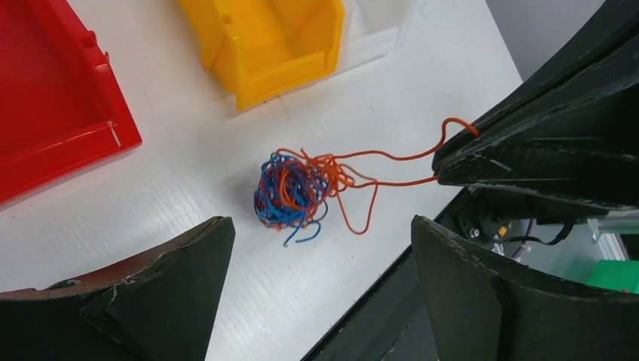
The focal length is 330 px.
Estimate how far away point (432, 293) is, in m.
0.118
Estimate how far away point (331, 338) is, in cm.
33.1
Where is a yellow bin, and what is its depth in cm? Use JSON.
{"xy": [269, 39], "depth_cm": 34.2}
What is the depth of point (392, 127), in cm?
41.5
